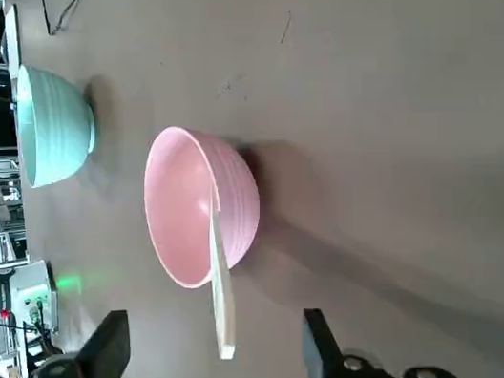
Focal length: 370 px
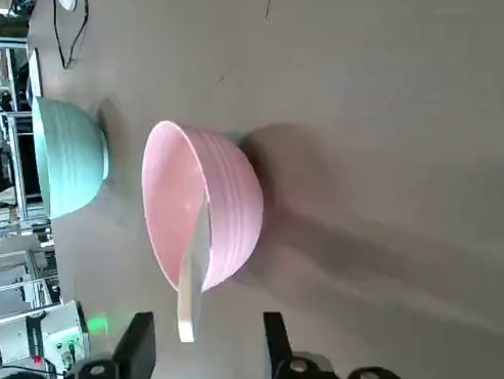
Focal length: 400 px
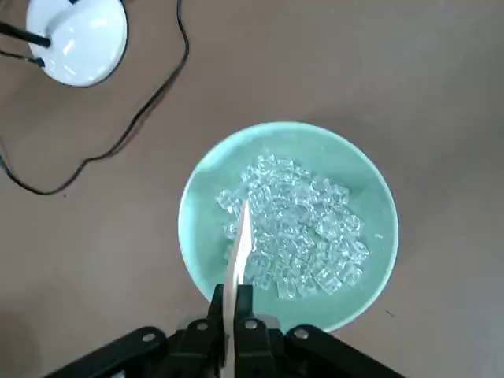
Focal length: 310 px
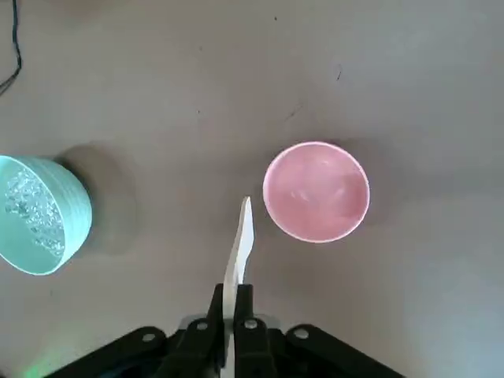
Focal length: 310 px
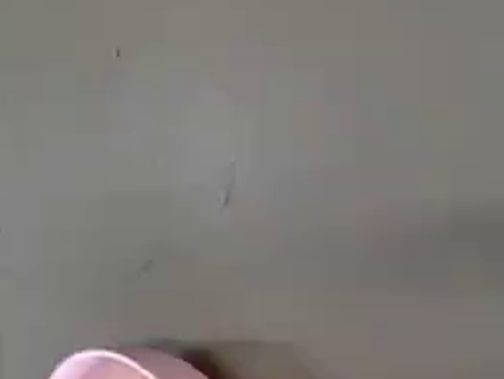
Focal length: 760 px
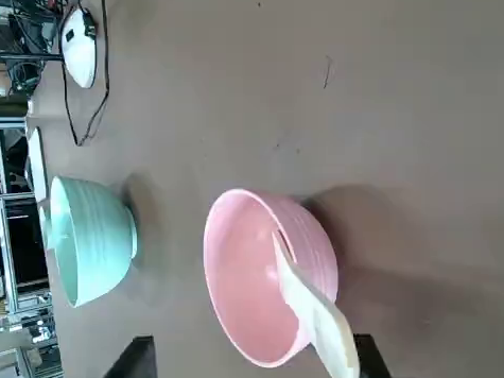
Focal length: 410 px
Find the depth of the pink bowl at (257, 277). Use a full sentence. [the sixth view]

The pink bowl at (257, 277) lies at roughly 32.6 centimeters from the camera.

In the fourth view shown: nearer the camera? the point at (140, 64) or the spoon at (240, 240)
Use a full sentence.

In the comparison between the point at (140, 64) and the spoon at (240, 240), the closer to the camera is the spoon at (240, 240).

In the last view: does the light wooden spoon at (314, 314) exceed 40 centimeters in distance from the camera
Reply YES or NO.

NO

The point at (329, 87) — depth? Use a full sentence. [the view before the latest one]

From the look of it, the point at (329, 87) is 32.8 centimeters from the camera.

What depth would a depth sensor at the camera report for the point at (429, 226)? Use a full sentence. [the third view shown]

From the look of it, the point at (429, 226) is 34.5 centimeters from the camera.

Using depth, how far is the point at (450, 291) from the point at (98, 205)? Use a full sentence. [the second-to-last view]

The actual distance between the point at (450, 291) and the point at (98, 205) is close to 20.8 centimeters.

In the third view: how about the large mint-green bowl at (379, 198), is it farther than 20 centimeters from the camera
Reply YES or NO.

YES

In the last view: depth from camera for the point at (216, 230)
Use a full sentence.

From the look of it, the point at (216, 230) is 31.6 centimeters from the camera.

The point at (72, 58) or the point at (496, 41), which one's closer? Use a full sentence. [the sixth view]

The point at (496, 41) and the point at (72, 58) differ in depth, and the closer of them is the point at (496, 41).

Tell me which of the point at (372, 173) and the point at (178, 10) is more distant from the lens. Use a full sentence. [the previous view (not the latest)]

Depth comparison of the point at (372, 173) and the point at (178, 10): the farther is the point at (178, 10).

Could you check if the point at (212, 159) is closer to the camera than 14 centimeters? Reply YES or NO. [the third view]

NO

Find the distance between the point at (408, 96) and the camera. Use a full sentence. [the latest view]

The image puts the point at (408, 96) at a depth of 22.2 centimeters.

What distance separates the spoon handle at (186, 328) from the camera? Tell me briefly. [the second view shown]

The spoon handle at (186, 328) sits 11.4 centimeters from the camera.

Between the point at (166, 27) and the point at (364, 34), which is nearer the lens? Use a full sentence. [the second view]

Of the point at (364, 34) and the point at (166, 27), the one in front from the camera's view is the point at (364, 34).

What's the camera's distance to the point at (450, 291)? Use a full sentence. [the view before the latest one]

The camera is separated from the point at (450, 291) by 30.1 centimeters.

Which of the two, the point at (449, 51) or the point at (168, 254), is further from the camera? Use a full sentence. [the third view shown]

When the point at (449, 51) and the point at (168, 254) are compared by camera distance, the farther is the point at (168, 254).

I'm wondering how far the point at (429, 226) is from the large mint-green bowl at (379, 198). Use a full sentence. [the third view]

From the large mint-green bowl at (379, 198) to the point at (429, 226) it is 12.4 centimeters.

